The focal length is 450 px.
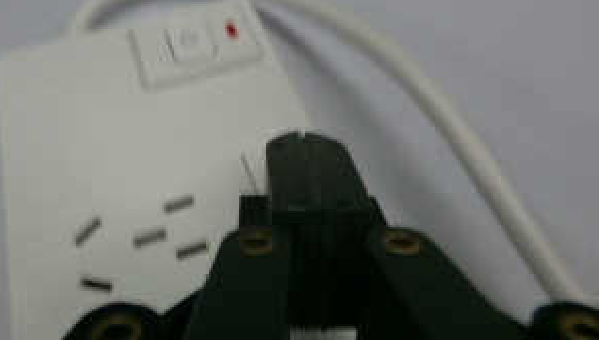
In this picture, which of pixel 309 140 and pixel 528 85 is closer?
pixel 309 140

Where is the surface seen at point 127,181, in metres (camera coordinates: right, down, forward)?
(-0.045, 0.003, 0.113)

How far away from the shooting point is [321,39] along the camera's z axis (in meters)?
0.176

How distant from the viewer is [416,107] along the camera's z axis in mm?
164

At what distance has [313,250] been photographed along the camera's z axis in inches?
3.05

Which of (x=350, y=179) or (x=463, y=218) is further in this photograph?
(x=463, y=218)

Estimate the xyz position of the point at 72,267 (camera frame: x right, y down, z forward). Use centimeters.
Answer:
(-5.3, 2.3, 10.2)

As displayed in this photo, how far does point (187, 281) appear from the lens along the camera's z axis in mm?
102

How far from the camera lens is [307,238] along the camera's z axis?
7.7cm

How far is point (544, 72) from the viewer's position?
176mm

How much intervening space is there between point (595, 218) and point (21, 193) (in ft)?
0.554

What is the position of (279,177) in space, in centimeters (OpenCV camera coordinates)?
(-0.4, 0.1, 8.6)

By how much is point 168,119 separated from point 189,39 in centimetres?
2.9

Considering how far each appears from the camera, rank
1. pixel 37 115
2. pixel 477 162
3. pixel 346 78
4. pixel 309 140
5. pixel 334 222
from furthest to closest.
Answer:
pixel 346 78, pixel 477 162, pixel 37 115, pixel 309 140, pixel 334 222

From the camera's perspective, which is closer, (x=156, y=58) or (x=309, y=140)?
(x=309, y=140)

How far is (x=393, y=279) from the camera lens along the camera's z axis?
6.4 cm

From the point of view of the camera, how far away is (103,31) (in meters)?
0.137

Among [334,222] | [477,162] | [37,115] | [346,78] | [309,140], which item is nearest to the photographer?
[334,222]

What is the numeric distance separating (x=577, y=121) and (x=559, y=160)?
0.020 m

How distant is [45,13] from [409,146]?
0.507 ft

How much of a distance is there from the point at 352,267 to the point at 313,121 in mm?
87

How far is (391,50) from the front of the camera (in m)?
0.164
